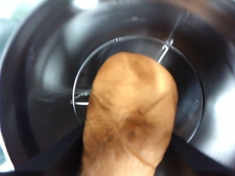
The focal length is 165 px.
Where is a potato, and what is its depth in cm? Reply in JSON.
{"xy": [131, 117], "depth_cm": 8.6}
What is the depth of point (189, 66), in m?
0.164
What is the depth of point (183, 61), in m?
0.169
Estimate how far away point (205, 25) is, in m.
0.138
